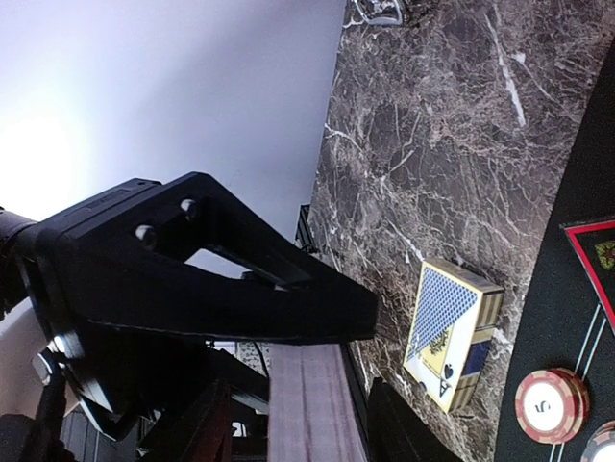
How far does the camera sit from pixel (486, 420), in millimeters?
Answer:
About 166 mm.
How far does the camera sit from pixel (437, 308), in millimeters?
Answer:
About 204 mm.
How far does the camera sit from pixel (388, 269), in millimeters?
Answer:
About 313 mm.
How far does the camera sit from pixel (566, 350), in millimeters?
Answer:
About 117 mm.
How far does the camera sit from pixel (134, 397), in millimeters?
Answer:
About 102 mm.
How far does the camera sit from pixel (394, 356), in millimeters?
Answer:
About 293 mm.
